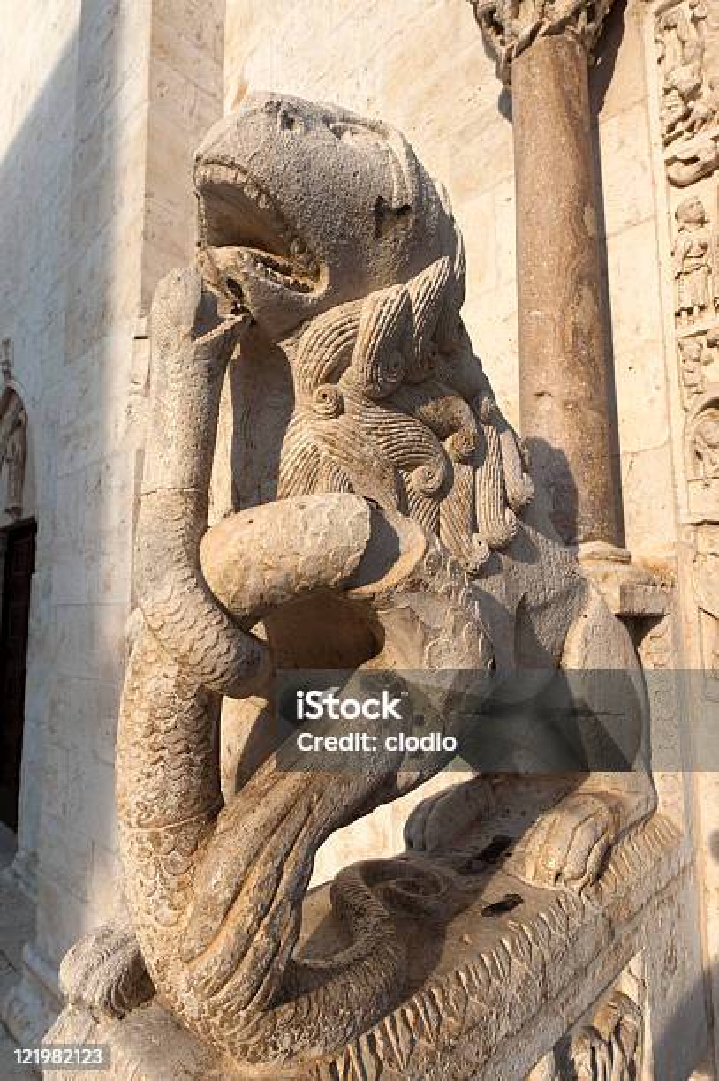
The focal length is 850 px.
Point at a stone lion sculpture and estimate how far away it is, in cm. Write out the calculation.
Pixel: (324, 582)
Edges: (281, 1062), (352, 115)
Span in pixels = sqrt((352 - 281)^2 + (1062 - 115)^2) = 950 px
Physical span: about 125.0 cm
Depth = focal length * physical span / span in pixels = 850 * 125.0 / 950 = 111.8 cm
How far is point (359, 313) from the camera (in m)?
1.187
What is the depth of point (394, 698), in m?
1.146
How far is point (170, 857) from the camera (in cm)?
103.8
